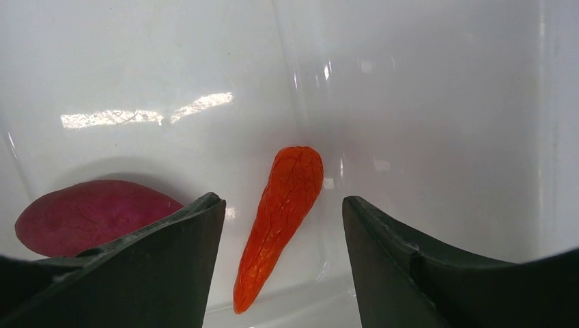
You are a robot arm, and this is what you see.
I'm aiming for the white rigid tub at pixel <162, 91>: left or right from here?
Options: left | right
left
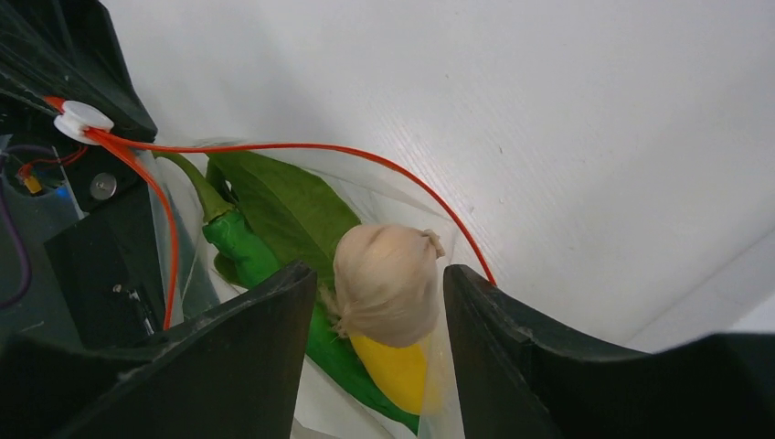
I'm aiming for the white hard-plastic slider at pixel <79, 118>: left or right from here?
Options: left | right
left
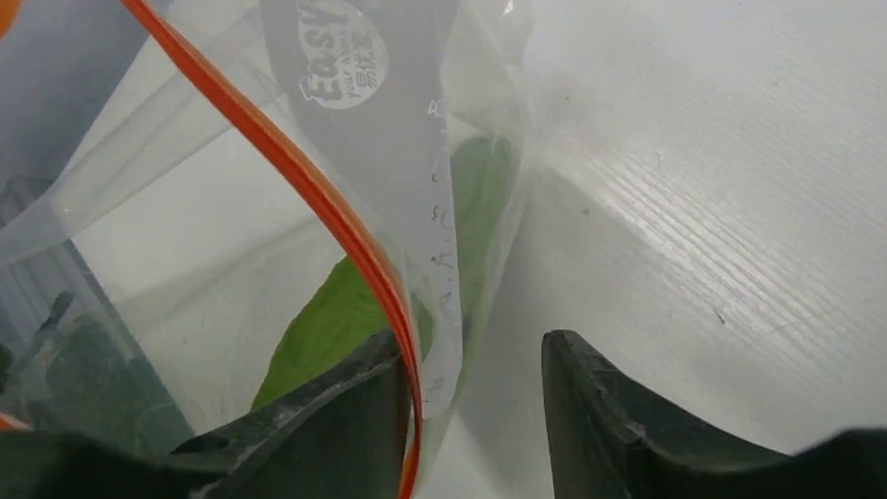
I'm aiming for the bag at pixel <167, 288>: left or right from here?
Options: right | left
left
